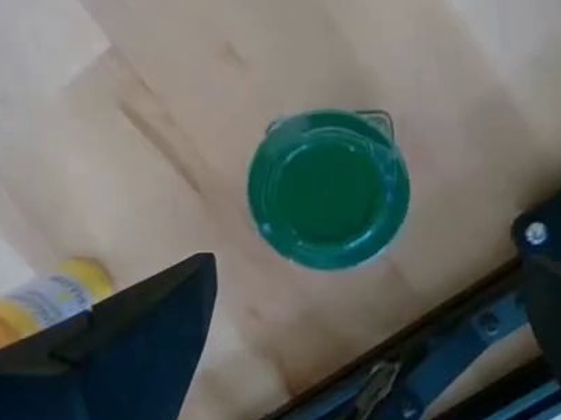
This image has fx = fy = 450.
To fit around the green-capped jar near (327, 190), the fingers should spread 4.6 cm.
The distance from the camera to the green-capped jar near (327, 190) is 12.3 cm.
